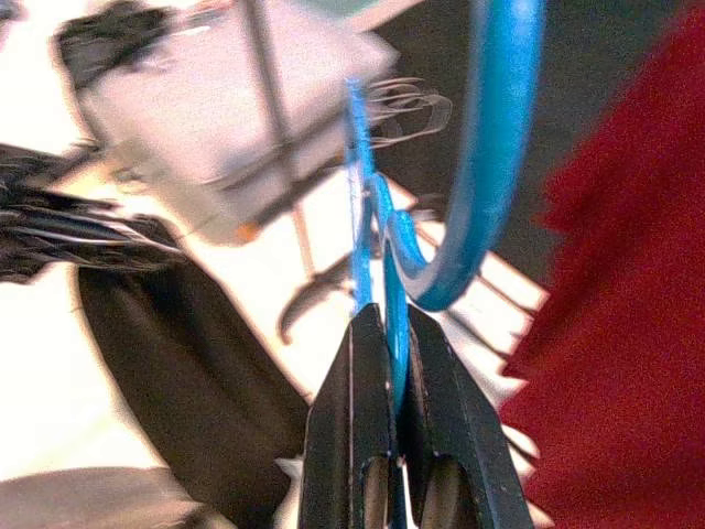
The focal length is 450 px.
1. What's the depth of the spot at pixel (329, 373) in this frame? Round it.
From the lens, the spot at pixel (329, 373) is about 0.08 metres away.
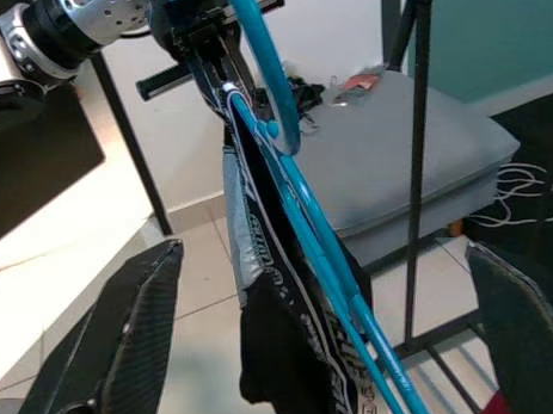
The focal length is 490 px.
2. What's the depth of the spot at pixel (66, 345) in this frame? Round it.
From the lens, the spot at pixel (66, 345) is about 0.08 metres away.
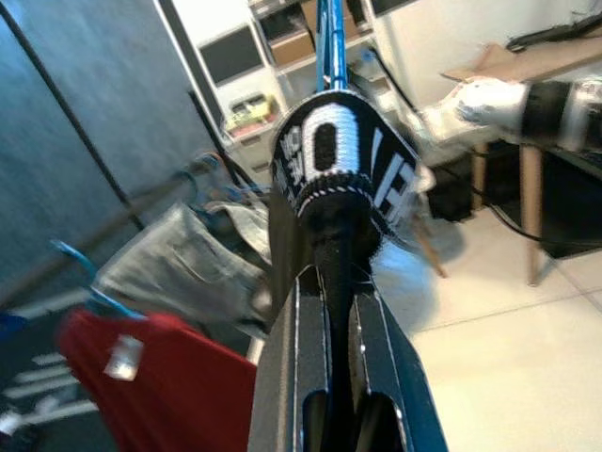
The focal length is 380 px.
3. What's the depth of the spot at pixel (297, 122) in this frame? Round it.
From the lens, the spot at pixel (297, 122) is about 0.12 metres away.
